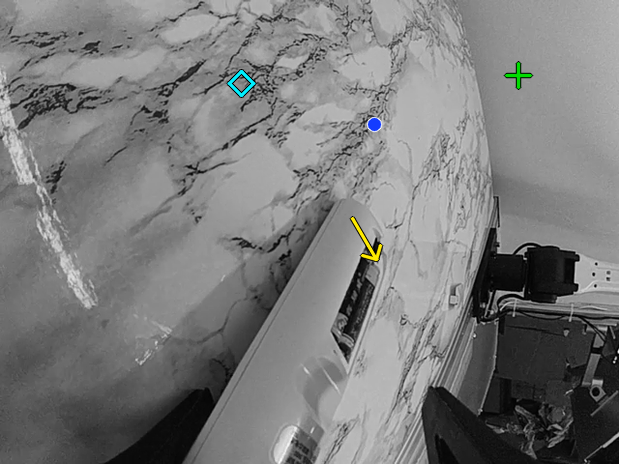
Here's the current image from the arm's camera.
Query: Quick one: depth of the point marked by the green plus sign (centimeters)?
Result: 48.0 cm.
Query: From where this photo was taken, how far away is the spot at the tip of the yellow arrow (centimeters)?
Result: 13.9 cm.
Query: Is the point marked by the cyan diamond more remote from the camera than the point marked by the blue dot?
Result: No.
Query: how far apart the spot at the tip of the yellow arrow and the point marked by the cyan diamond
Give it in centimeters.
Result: 8.9 cm.
